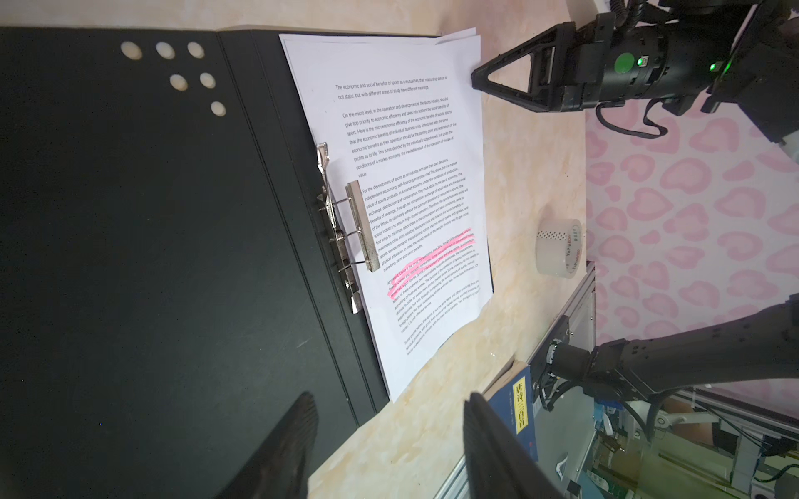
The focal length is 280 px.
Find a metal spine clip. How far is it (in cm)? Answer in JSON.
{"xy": [337, 234], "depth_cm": 22.8}
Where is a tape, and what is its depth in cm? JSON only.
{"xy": [559, 241], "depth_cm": 46.7}
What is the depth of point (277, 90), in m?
0.191
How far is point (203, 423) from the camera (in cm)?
18.1
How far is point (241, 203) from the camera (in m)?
0.184
